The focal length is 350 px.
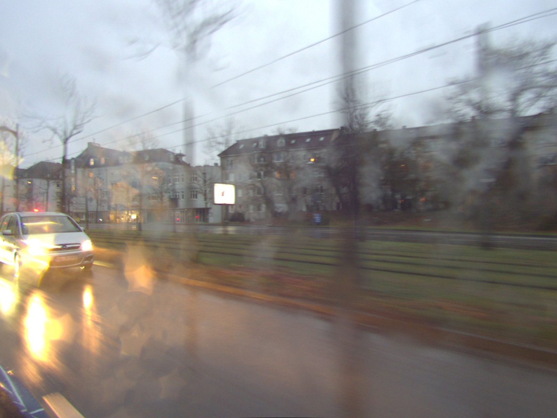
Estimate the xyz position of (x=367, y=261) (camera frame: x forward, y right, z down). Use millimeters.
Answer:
(9743, 2506, 1448)

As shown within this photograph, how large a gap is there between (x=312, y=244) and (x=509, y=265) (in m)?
8.47

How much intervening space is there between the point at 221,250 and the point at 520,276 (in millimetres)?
9584

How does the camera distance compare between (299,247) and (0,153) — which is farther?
(0,153)

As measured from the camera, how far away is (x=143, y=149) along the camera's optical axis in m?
30.4

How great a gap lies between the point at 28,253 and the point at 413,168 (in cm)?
3042

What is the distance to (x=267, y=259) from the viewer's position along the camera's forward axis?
34.6 feet

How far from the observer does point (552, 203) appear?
21.6 m

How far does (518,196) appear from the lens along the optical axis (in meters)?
24.0

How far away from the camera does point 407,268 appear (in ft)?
28.0

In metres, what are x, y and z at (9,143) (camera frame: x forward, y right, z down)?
(22.72, -17.39, -4.12)

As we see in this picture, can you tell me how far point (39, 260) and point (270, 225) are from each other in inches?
1255

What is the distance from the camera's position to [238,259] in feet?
34.8

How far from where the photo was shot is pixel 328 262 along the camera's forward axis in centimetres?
966

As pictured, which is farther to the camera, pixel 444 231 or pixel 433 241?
pixel 444 231

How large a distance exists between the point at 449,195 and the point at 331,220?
11077mm

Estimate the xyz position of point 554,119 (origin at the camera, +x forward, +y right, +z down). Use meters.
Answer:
(20.88, 16.85, -5.32)

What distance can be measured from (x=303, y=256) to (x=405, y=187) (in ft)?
79.4

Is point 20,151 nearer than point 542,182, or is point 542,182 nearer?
point 20,151

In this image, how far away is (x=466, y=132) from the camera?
2702cm

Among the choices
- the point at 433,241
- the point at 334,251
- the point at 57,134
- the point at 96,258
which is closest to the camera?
the point at 96,258

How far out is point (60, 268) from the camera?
9.35 metres

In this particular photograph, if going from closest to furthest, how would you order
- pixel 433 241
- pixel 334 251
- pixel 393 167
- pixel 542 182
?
1. pixel 334 251
2. pixel 433 241
3. pixel 542 182
4. pixel 393 167
